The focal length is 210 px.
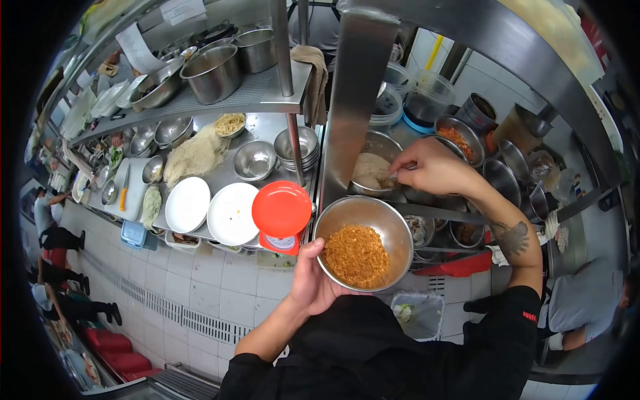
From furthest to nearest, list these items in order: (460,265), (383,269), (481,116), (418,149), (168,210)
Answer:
1. (460,265)
2. (168,210)
3. (481,116)
4. (383,269)
5. (418,149)

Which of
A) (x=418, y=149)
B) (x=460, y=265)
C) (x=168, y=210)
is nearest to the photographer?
(x=418, y=149)

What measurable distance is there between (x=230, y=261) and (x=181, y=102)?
1286mm

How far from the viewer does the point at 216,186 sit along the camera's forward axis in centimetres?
73.4

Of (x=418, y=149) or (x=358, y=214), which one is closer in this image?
(x=418, y=149)

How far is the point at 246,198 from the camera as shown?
0.700m

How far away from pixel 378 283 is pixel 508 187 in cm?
41.0

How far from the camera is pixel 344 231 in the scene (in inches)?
13.62

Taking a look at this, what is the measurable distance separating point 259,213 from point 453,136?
558 millimetres

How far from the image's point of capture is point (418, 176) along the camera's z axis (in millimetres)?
258

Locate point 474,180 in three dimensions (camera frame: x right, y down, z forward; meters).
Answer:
(0.182, -0.032, 0.226)

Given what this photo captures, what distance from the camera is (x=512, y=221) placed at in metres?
0.226

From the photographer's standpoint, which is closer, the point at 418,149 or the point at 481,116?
the point at 418,149

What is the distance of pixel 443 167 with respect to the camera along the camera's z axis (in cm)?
23.6

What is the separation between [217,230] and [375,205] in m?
0.560

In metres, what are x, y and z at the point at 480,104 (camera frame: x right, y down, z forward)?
(0.420, -0.293, 0.436)

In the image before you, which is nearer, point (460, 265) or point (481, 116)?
point (481, 116)

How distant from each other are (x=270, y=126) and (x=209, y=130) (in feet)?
0.941

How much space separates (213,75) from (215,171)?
536 millimetres

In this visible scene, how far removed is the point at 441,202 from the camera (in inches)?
15.27

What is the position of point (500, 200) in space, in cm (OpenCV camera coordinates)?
(23.5, -0.7, 22.5)

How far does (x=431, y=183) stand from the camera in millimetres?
248

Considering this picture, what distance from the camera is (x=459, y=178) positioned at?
0.754 feet
